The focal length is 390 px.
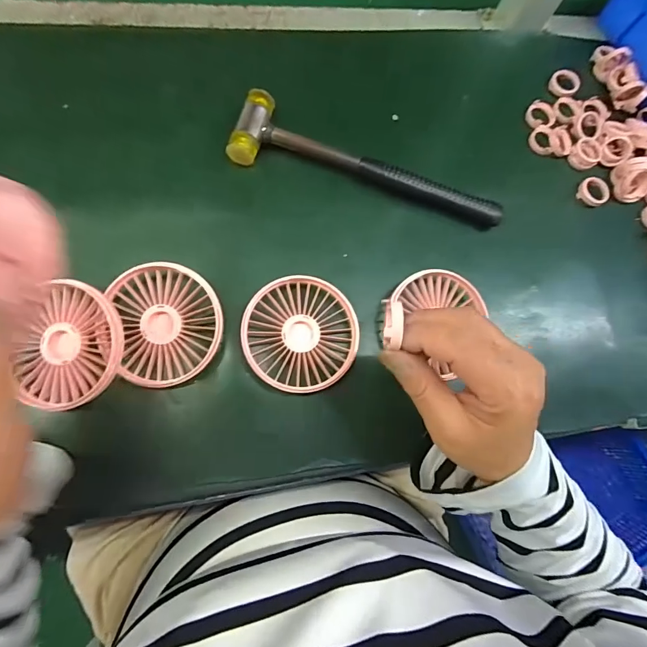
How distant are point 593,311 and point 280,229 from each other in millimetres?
291

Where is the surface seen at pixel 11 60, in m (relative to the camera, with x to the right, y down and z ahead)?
(-0.248, -0.209, 0.313)

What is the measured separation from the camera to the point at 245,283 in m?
0.322

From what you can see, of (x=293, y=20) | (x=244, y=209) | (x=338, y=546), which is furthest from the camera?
(x=293, y=20)

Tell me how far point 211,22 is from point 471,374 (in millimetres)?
396

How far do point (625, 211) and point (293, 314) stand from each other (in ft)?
1.126

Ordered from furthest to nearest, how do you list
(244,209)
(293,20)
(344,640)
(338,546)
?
1. (293,20)
2. (244,209)
3. (338,546)
4. (344,640)

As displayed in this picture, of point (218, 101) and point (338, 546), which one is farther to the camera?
point (218, 101)

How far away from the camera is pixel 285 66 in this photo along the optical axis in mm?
370

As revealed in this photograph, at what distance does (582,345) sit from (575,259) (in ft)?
0.257

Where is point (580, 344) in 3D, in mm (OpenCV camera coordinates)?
(230, 19, 352)

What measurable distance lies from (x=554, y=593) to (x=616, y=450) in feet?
2.985

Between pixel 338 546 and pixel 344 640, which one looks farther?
pixel 338 546

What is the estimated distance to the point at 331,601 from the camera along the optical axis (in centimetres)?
23.4

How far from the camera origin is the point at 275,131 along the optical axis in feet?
1.088

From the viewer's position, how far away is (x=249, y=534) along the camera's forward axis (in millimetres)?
335

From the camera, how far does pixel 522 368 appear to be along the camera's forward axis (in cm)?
20.4

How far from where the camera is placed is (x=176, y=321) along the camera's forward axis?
29.3cm

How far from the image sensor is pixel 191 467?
11.45 inches

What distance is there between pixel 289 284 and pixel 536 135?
285mm

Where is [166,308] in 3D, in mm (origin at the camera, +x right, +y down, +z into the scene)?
(-117, -11, 293)

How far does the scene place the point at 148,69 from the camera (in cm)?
33.7

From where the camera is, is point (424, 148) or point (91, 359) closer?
point (91, 359)
